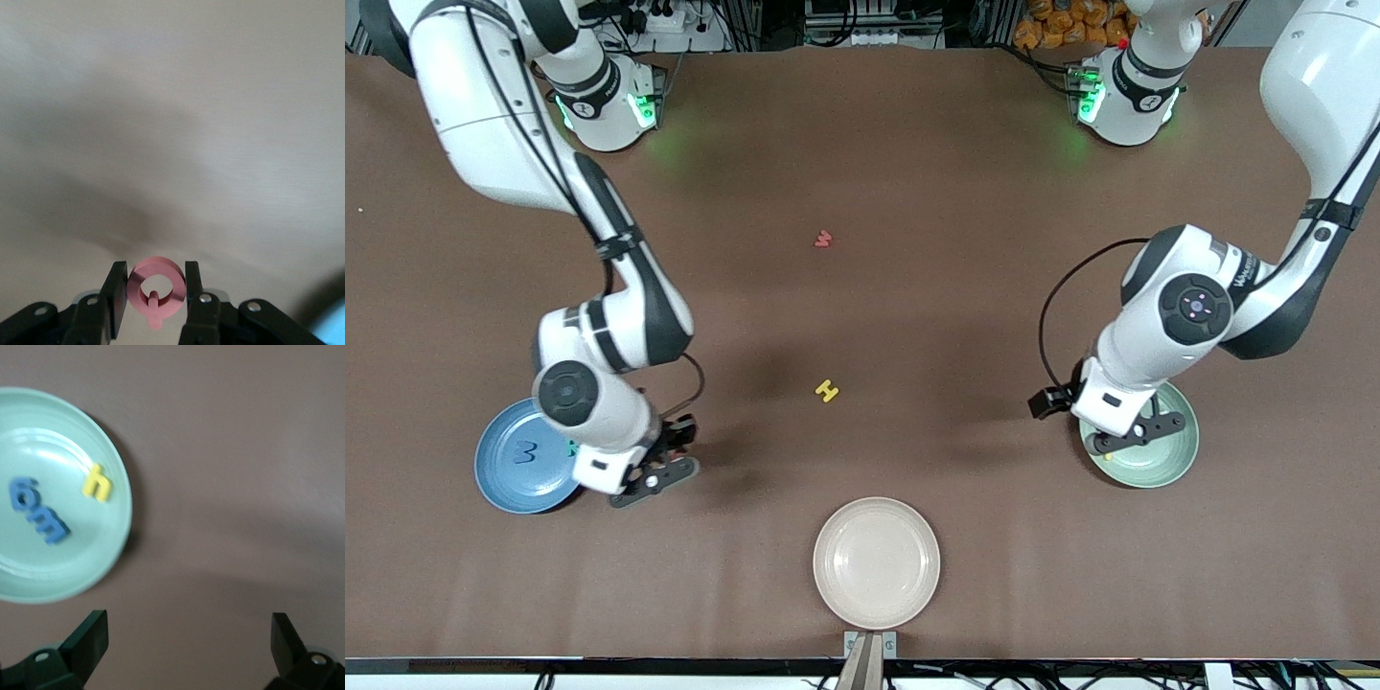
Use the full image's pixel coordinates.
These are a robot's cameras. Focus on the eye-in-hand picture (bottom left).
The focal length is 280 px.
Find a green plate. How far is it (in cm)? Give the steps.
Pixel: (19, 582)
Endpoints: (53, 396), (53, 601)
Size in pixels = 601 - 396 = 205 px
True size ~ 19.4 cm
Distance from the camera = focal length * true size / size in pixels = 280 * 19.4 / 205 = 26.5 cm
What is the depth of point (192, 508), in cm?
29.4
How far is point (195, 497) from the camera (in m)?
0.29
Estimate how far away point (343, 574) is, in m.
0.32
